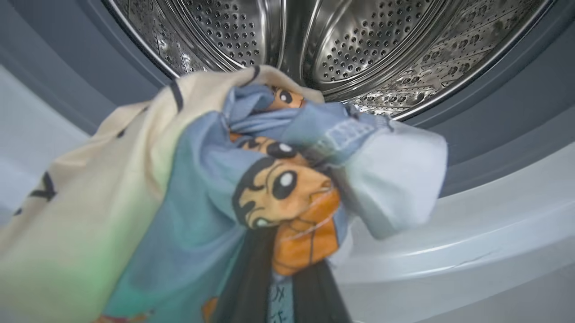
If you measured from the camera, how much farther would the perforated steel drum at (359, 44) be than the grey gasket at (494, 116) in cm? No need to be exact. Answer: Approximately 27cm.
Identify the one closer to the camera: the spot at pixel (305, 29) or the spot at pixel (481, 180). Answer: The spot at pixel (481, 180).
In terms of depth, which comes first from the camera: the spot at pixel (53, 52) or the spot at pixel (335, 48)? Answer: The spot at pixel (53, 52).
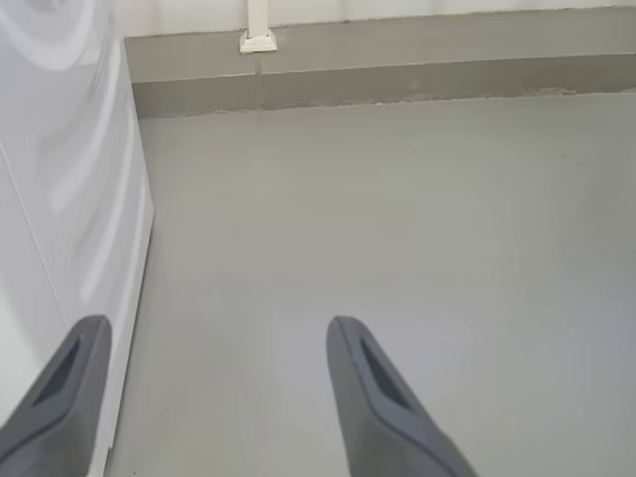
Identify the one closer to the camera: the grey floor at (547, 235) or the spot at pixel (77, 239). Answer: The spot at pixel (77, 239).
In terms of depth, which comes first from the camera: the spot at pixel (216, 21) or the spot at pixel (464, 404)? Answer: The spot at pixel (464, 404).
